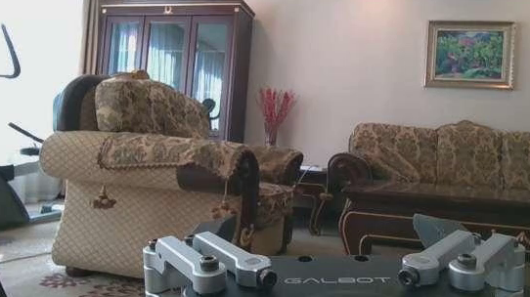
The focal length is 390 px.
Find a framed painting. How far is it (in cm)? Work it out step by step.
Location: (469, 54)
Endpoints: (427, 53), (514, 55)
Size in pixels = √((514 − 427)² + (55 − 53)²) = 87 px
True size ≈ 76.9 cm
Distance = focal length × true size / size in pixels = 390 × 76.9 / 87 = 344.7 cm
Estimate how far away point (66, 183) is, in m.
1.723
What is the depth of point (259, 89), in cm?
396.9
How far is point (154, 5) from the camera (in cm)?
376.5
